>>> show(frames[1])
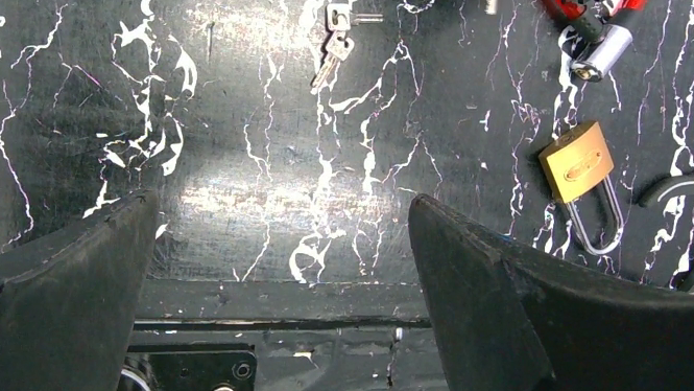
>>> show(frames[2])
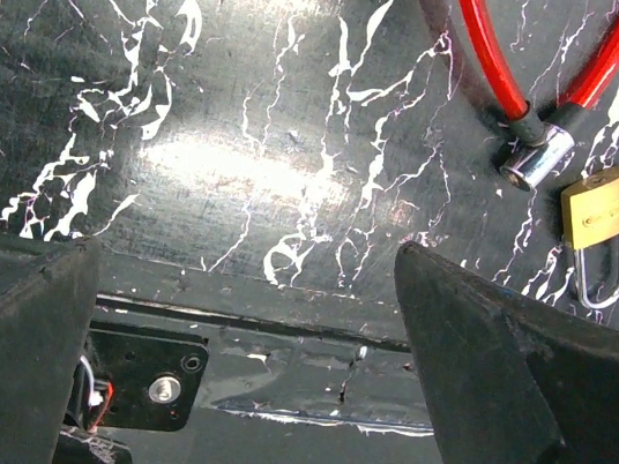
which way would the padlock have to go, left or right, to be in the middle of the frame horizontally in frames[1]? left
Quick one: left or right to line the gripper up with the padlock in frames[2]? right
